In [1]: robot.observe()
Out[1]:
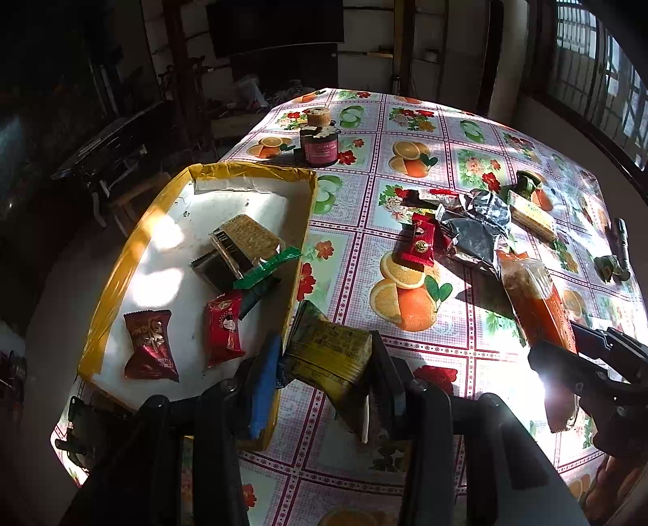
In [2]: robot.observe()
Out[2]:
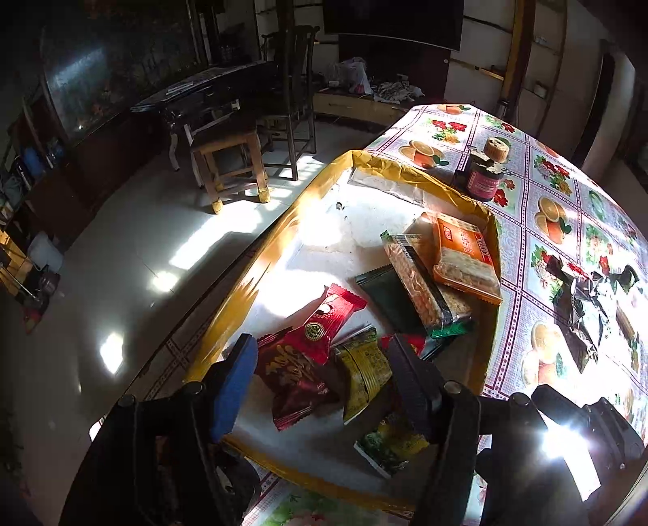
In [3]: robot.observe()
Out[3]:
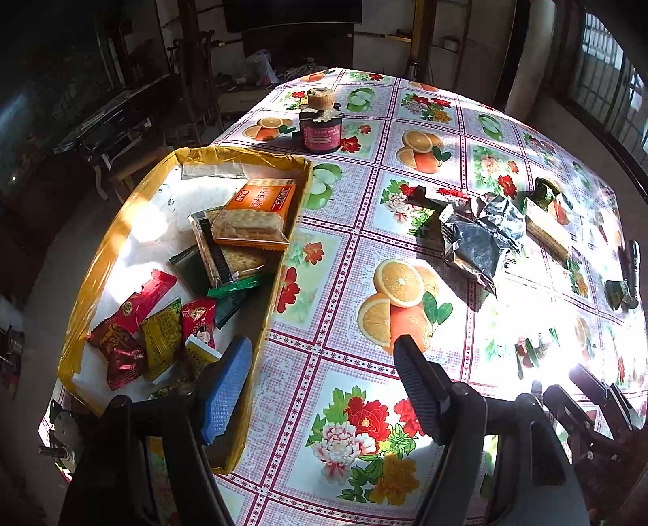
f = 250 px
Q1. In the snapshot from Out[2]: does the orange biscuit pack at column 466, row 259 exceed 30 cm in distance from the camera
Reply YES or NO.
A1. NO

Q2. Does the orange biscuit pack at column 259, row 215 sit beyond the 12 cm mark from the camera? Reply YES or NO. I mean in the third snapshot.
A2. YES

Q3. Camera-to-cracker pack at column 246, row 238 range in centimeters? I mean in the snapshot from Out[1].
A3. 22.0 cm

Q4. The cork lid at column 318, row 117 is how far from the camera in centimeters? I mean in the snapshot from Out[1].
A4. 29.5 cm

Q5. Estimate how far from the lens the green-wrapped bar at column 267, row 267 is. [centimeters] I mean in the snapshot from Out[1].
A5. 19.7 cm

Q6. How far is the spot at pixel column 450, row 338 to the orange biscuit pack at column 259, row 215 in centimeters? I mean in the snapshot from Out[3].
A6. 19.0 cm

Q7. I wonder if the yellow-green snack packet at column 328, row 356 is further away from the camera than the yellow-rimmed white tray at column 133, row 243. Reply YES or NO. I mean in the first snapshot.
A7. NO

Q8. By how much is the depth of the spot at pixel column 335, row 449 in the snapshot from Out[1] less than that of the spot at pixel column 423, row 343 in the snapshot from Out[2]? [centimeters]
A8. 2.8 cm

